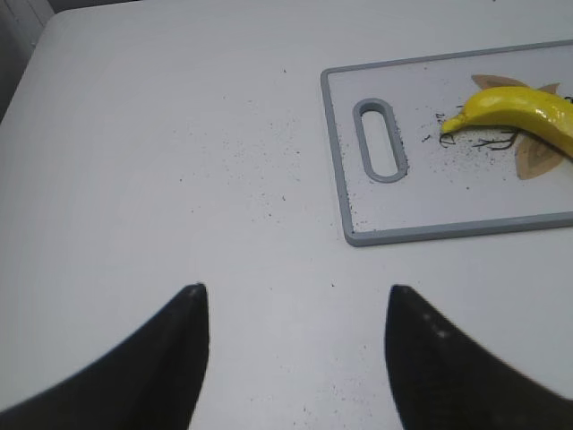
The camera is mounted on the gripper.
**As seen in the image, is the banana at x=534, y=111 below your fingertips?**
no

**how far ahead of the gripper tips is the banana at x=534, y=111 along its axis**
302 mm

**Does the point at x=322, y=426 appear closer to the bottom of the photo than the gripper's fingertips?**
yes

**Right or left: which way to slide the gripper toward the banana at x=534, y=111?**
right

